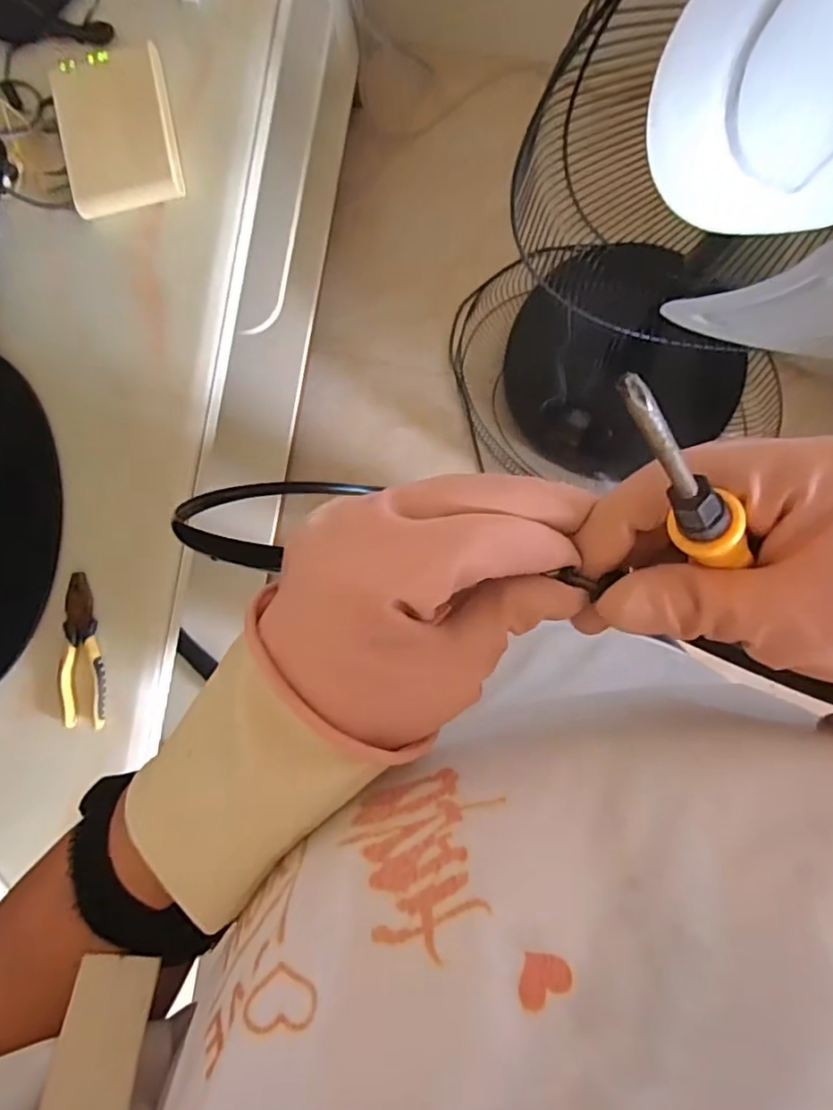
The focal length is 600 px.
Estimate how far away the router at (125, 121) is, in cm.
71.6
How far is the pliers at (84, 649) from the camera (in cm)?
76.5
